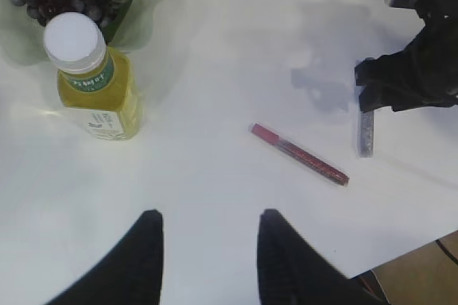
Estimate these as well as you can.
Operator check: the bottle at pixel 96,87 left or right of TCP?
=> Left.
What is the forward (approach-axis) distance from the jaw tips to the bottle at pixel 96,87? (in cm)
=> 21.2 centimetres.
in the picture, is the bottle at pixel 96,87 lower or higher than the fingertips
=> Higher.
